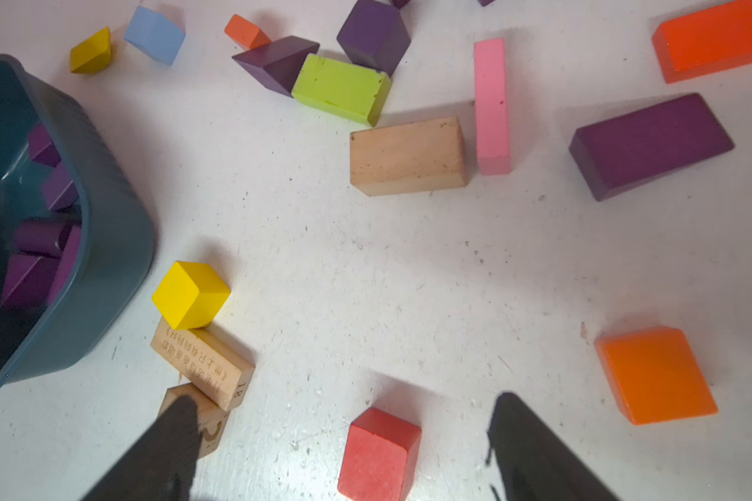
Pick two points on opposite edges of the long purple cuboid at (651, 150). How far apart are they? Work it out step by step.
Real size ≈ 3.0 cm
Edge pixels: (636, 110), (662, 176)
Apparent size = √((662 − 636)² + (176 − 110)²) = 71 px
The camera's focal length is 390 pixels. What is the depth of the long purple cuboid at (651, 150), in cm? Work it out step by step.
Distance from the camera = focal length × real size ÷ apparent size = 390 × 3.0 ÷ 71 = 16.5 cm
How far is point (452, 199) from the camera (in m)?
0.22
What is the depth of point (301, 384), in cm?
23.5
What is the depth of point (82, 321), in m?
0.27
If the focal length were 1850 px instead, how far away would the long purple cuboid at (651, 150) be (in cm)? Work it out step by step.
Distance from the camera = focal length × real size ÷ apparent size = 1850 × 3.0 ÷ 71 = 78.2 cm
